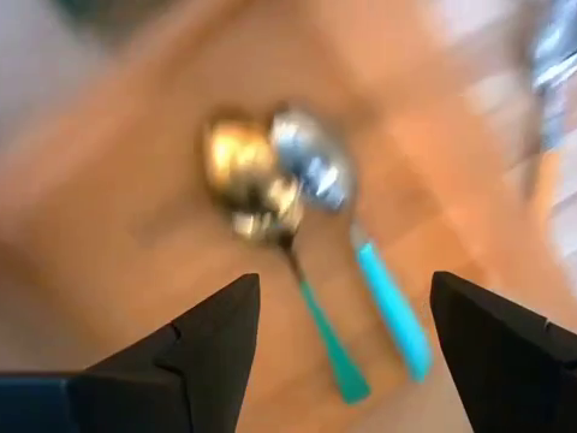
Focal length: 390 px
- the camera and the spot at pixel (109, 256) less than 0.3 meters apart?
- Yes
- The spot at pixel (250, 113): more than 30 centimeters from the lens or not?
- No
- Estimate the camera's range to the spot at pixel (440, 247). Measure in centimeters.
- Looks like 23.8 centimeters.
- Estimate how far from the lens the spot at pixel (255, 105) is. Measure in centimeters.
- I'd estimate 18.6 centimeters.
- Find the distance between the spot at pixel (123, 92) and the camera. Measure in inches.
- 6.8 inches, roughly.
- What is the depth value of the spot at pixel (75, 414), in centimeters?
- Approximately 3.8 centimeters.
